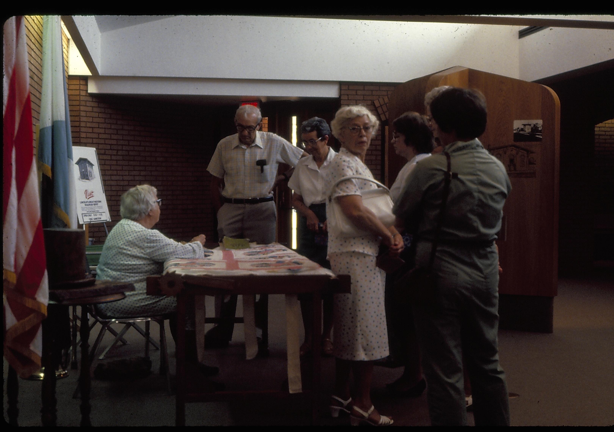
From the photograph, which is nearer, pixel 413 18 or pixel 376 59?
pixel 413 18

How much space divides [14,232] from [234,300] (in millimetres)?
2122

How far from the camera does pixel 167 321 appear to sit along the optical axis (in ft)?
17.1

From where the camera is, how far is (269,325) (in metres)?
5.19

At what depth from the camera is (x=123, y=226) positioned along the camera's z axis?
3238mm

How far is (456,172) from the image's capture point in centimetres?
202

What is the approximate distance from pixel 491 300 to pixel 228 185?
2.67m

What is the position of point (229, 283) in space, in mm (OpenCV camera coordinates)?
(-343, 299, 2422)

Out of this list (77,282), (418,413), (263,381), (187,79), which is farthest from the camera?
(187,79)

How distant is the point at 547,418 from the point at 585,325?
2670mm

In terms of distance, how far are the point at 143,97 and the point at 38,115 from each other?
12.3ft

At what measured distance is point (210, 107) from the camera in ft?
34.0

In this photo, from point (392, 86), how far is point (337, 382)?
21.4 ft

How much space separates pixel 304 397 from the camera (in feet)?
8.53

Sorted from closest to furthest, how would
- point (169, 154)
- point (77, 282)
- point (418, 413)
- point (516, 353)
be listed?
point (77, 282), point (418, 413), point (516, 353), point (169, 154)

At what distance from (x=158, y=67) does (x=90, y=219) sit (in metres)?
2.76

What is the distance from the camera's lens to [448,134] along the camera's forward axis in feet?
6.98

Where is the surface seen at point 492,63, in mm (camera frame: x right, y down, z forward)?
(2877, -2365, 8453)

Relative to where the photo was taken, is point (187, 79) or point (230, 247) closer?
point (230, 247)

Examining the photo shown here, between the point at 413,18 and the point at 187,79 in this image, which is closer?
the point at 413,18

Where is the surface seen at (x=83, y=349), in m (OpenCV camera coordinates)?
(-0.96, 0.57, 2.33)

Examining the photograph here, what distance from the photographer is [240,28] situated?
815cm

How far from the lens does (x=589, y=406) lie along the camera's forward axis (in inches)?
123
